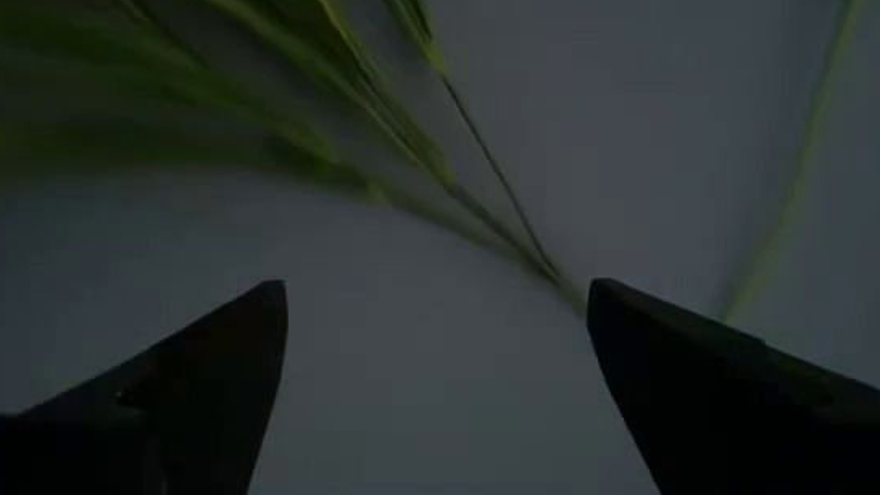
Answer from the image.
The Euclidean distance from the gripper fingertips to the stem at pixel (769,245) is 10.7 inches.
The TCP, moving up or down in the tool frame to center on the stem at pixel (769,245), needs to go 2.5 inches down.
